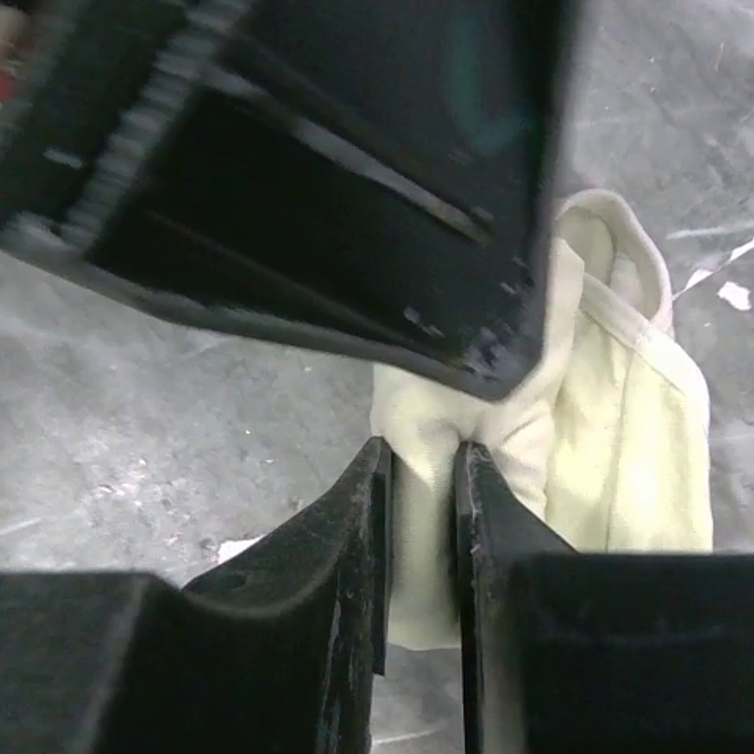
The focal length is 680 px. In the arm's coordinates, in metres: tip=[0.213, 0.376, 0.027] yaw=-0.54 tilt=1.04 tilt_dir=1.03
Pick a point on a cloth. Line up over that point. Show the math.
Cloth: pixel (592, 435)
Going straight down, the gripper lands at: (437, 463)
Error right in the picture ≈ 0.035 m
Error up in the picture ≈ 0.006 m
Picture right, in the arm's axes = (cos(yaw), sin(yaw)) = (cos(-0.54), sin(-0.54)) = (0.858, -0.514)
Picture up, in the arm's axes = (-sin(yaw), cos(yaw)) = (0.514, 0.858)
Move = error right * picture right + error up * picture up = 0.035 * (0.858, -0.514) + 0.006 * (0.514, 0.858) = (0.033, -0.013) m
Goal = tip + move = (0.213, 0.376) + (0.033, -0.013) = (0.246, 0.363) m
Length of the move = sqrt(0.033^2 + (-0.013)^2) = 0.035 m
Lined up to begin with (within 0.02 m)? 0.035 >= 0.02, so no
